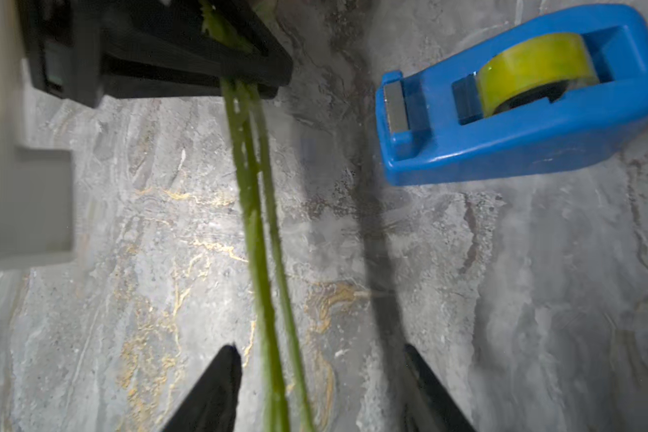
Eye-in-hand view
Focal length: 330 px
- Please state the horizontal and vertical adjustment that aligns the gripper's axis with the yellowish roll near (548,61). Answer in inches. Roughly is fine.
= right 4 / up 3
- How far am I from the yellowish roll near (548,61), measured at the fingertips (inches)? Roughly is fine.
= 5
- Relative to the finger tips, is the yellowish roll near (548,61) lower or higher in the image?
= higher
